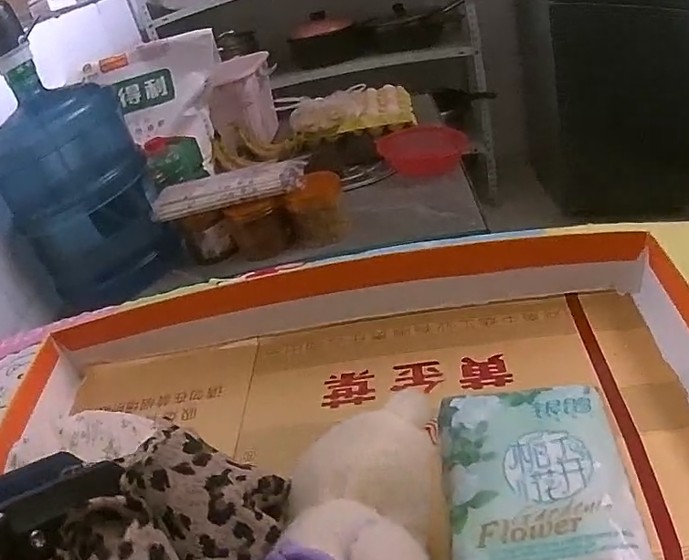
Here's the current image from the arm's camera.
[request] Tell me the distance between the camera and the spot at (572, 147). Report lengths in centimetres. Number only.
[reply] 168.3
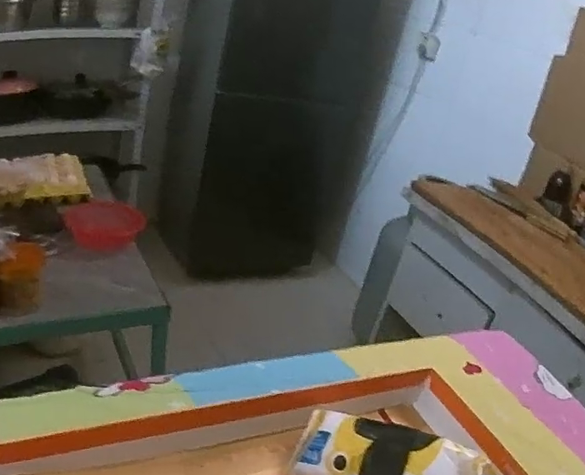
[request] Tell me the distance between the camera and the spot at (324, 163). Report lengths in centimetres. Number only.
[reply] 208.0
